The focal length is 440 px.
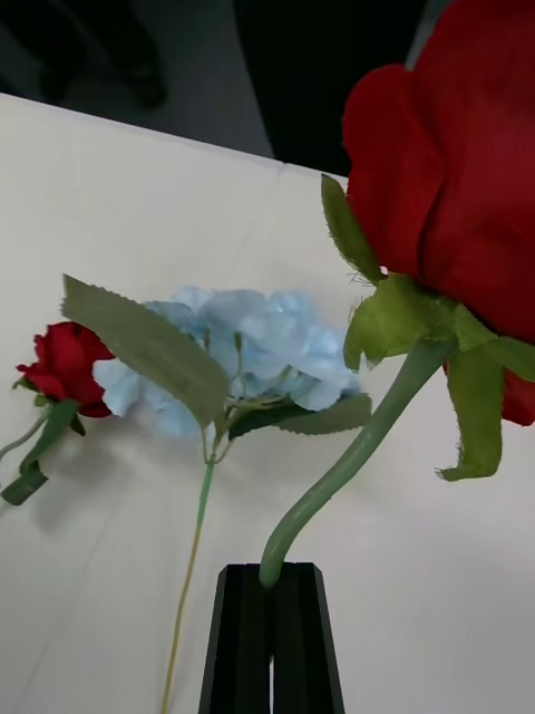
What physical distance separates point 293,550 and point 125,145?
0.406 meters

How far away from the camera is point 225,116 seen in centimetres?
141.2

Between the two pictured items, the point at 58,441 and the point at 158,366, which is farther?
the point at 58,441

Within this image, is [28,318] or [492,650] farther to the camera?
[28,318]

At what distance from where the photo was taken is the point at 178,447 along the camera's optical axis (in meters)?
0.334

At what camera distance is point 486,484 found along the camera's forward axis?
0.961 ft

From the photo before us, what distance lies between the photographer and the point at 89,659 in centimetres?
29.8

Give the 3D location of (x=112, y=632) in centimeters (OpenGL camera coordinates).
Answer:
(-10.4, -19.0, -30.1)

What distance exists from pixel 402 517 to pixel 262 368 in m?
0.148

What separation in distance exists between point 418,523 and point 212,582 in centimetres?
14.6

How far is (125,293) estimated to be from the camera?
0.384 m

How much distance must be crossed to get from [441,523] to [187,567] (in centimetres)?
17.7

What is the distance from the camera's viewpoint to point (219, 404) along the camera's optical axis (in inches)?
9.87

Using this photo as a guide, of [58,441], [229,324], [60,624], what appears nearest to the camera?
[229,324]

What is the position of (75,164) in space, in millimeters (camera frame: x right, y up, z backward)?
(-190, 197, -442)

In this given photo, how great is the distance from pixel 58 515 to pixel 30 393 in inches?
4.17

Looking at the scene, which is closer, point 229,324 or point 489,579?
point 229,324

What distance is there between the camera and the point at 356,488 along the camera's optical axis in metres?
0.305

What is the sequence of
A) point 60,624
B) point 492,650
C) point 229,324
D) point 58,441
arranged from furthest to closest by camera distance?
point 58,441
point 60,624
point 492,650
point 229,324

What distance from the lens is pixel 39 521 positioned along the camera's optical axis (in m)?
0.333

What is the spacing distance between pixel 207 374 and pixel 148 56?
5.591 feet

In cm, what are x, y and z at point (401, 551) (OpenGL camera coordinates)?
(9.3, -12.8, -28.9)

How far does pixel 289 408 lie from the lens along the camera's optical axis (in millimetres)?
271
